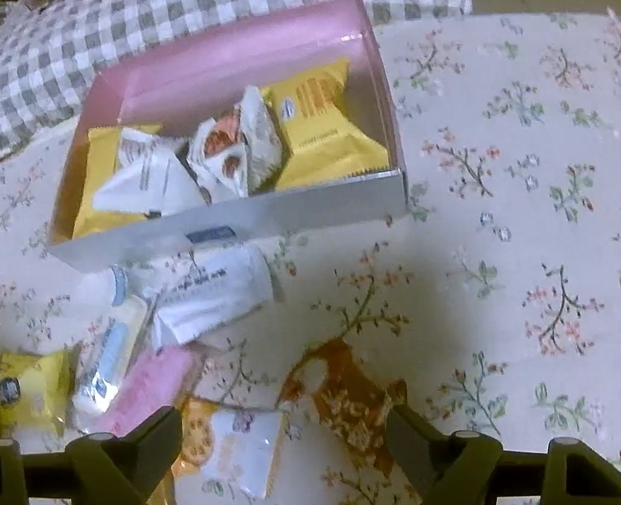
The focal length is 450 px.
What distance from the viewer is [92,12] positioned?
1.273ft

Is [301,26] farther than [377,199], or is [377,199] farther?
[301,26]

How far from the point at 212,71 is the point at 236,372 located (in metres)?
0.278

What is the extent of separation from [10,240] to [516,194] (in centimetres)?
43.0

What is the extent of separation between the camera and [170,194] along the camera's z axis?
289mm

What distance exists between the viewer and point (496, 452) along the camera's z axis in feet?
0.263

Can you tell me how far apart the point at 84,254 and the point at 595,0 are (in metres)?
1.230

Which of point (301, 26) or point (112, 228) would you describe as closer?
point (112, 228)

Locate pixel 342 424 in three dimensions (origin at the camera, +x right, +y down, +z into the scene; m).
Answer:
(0.018, 0.092, 0.231)

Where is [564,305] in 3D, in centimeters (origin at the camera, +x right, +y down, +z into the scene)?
(14.9, 2.7, 23.4)

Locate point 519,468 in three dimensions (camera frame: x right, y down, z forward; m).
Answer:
(0.043, 0.042, 0.076)

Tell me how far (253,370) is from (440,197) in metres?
0.159

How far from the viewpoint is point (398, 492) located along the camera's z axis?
208 mm

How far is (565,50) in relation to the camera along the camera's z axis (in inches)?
12.80

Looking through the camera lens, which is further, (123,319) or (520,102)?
(520,102)

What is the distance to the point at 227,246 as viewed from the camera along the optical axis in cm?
30.3

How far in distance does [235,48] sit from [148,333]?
0.852 feet

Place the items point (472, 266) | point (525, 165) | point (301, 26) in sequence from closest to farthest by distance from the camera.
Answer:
1. point (472, 266)
2. point (525, 165)
3. point (301, 26)

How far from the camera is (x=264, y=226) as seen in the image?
284 millimetres

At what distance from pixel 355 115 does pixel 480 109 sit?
94 mm

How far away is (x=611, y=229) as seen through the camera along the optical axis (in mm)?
248

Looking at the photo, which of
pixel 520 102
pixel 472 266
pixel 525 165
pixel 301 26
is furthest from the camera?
pixel 301 26

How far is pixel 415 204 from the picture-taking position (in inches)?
11.17
